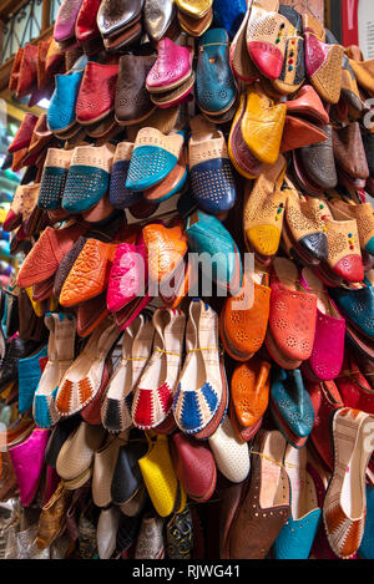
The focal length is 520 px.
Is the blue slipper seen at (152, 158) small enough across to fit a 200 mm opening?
yes
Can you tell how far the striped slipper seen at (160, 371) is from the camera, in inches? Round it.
40
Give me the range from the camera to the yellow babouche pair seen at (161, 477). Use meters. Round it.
0.97
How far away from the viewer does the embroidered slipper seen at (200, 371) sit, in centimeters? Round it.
99
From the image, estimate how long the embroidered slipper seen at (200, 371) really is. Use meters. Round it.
0.24
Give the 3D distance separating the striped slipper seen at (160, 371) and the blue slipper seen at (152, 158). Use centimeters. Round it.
41
